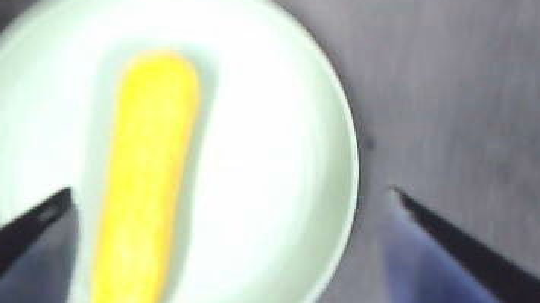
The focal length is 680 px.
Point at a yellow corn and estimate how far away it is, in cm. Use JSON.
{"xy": [160, 82], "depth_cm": 33.2}
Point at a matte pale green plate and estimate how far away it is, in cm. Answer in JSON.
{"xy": [268, 197], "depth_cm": 35.0}
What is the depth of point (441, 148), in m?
0.365
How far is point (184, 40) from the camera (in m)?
0.375
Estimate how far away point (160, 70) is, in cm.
33.5
